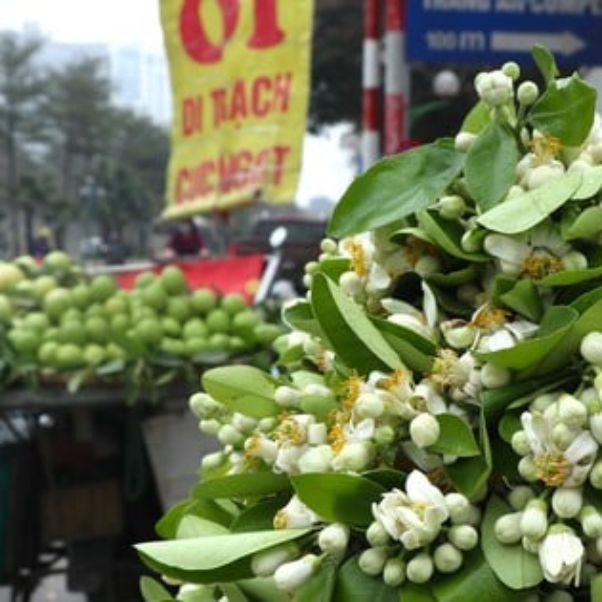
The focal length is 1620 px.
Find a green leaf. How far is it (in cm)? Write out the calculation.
Location: (211, 555)
Edge pixels: (146, 562), (310, 532)
Size in the image = sqrt((310 - 146)^2 + (562 - 532)^2) = 167 px
Real size ≈ 10.0 cm
Depth = focal length * real size / size in the image = 1620 * 10.0 / 167 = 97.0 cm
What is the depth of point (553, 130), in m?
1.01
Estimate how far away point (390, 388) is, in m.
0.97
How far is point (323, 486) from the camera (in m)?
0.96
